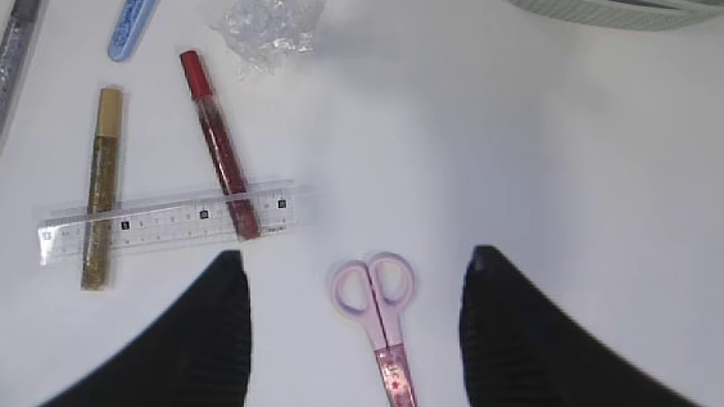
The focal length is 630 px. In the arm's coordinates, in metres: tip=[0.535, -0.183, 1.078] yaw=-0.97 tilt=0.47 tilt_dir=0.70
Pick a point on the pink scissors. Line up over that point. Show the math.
Pink scissors: pixel (384, 344)
Spot straight below the gripper: (366, 192)
Offset right in the picture ≈ 0.011 m
Offset up in the picture ≈ -0.094 m
Picture right, in the arm's axes = (cos(yaw), sin(yaw)) = (cos(-0.97), sin(-0.97)) = (0.565, -0.825)
Picture up, in the arm's axes = (-sin(yaw), cos(yaw)) = (0.825, 0.565)
Move = offset right × picture right + offset up × picture up = 0.011 × (0.565, -0.825) + (-0.094) × (0.825, 0.565) = (-0.071, -0.062) m
New position = tip + move = (0.535, -0.183) + (-0.071, -0.062) = (0.464, -0.245) m
Distance to move = √((-0.071)² + (-0.062)²) = 0.094 m
Lined up before moving (within 0.02 m)? 0.094 ≥ 0.02, so no
